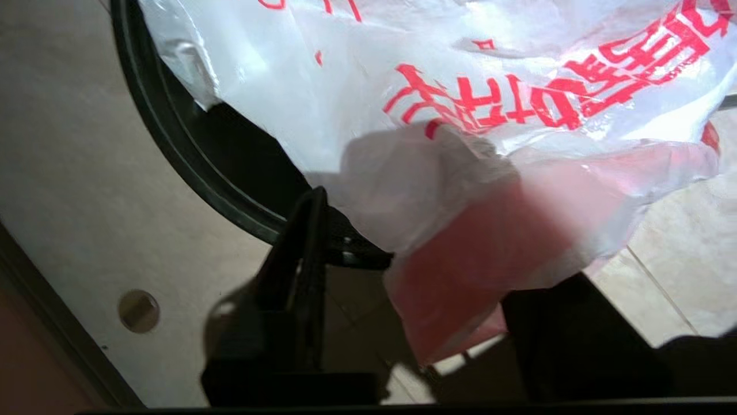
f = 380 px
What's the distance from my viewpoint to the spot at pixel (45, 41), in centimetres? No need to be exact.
44 cm
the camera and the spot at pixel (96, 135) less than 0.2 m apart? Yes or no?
no
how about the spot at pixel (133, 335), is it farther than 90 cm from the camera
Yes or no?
no
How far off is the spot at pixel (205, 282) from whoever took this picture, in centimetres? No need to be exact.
48 cm
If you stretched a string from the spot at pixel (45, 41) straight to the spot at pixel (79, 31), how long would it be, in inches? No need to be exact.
2 in
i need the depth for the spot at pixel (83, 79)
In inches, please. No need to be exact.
17 in
